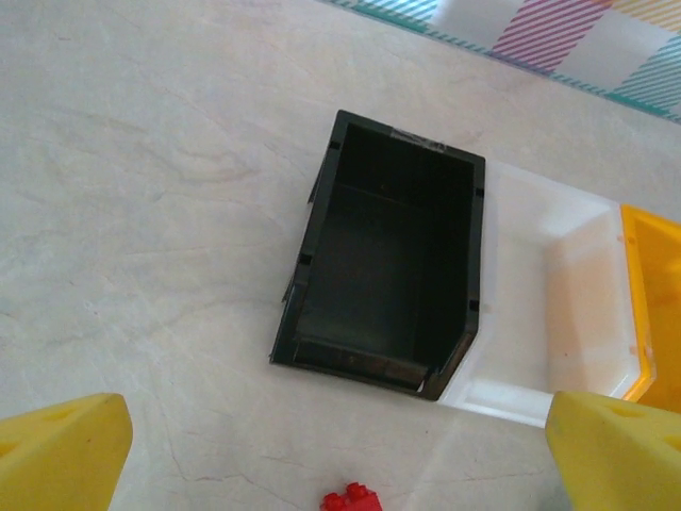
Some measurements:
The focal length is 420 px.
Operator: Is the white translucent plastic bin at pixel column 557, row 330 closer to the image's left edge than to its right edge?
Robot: no
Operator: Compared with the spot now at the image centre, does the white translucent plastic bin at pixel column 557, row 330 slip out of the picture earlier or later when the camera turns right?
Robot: later
